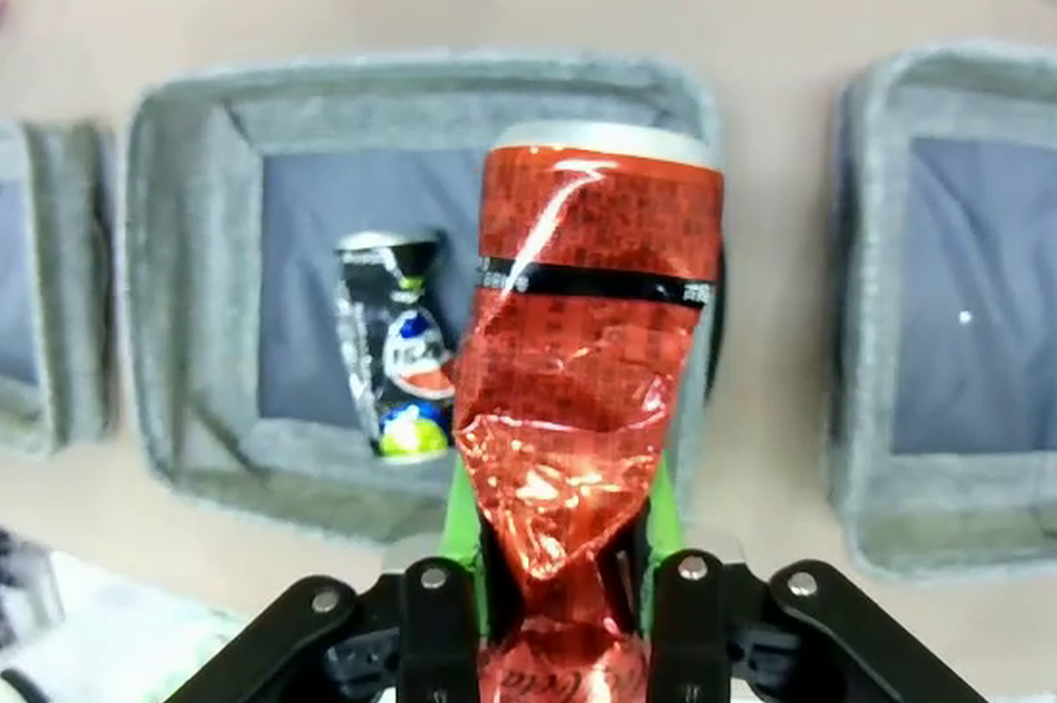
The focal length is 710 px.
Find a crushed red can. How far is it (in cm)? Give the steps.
Pixel: (600, 237)
Edges: (456, 410), (665, 438)
Size in the image = sqrt((665 - 456)^2 + (438 - 410)^2) = 211 px
Real size ≈ 4.2 cm
Depth = focal length * real size / size in the image = 710 * 4.2 / 211 = 14.1 cm
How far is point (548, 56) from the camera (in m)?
0.26
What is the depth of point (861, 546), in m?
0.26
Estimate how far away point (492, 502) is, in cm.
13.4
